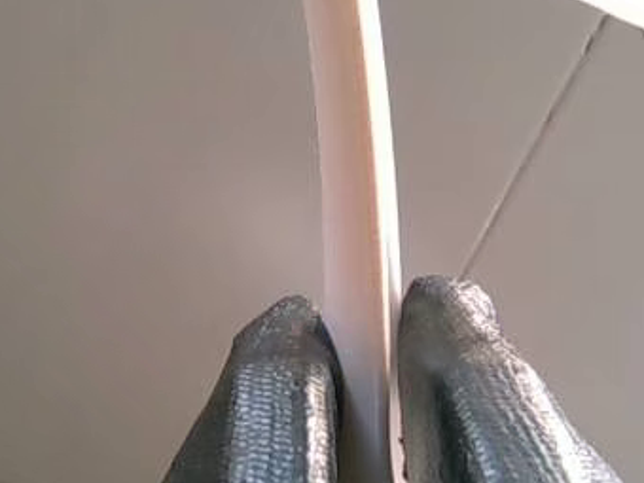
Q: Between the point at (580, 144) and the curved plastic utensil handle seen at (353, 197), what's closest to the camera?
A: curved plastic utensil handle seen at (353, 197)
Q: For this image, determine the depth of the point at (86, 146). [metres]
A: 0.253
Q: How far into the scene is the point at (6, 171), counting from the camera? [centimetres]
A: 25.6
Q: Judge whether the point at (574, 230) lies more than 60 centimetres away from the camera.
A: No
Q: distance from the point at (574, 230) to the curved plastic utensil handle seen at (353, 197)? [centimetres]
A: 20.7
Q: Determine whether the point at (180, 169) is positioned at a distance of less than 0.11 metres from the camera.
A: No
